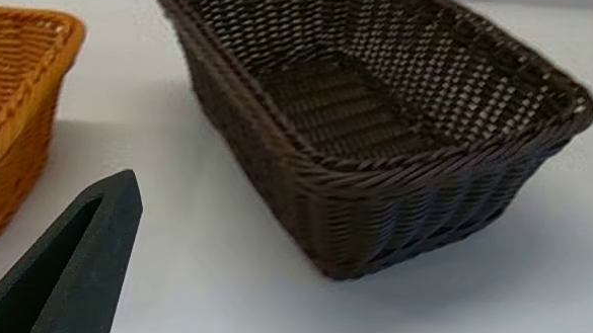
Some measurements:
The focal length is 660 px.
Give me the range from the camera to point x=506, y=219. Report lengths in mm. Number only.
479
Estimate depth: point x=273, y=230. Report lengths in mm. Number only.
453
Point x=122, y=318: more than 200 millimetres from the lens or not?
yes
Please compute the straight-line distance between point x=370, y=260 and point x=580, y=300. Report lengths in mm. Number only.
146
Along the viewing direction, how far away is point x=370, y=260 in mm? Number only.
401
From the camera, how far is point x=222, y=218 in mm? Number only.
460
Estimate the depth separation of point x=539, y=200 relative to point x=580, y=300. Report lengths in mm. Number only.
82
